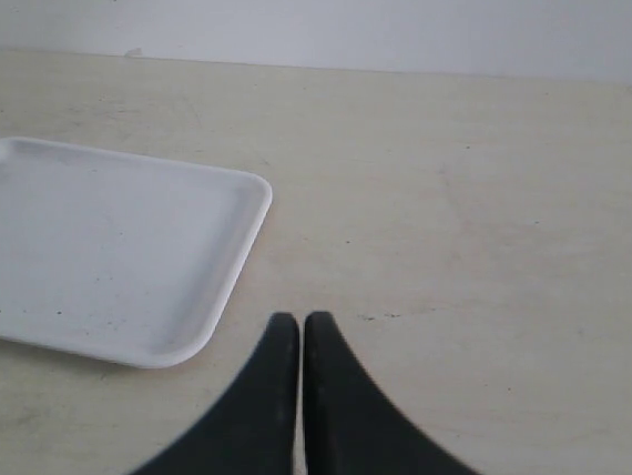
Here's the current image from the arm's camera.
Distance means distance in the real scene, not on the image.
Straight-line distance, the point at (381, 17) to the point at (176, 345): 45 centimetres.
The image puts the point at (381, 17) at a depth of 60 centimetres.
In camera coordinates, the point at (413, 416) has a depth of 30 centimetres.
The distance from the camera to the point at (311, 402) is 9 centimetres.
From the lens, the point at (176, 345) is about 32 centimetres away.
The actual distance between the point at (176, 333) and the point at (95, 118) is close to 30 centimetres.
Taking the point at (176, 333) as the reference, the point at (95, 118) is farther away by 20 centimetres.
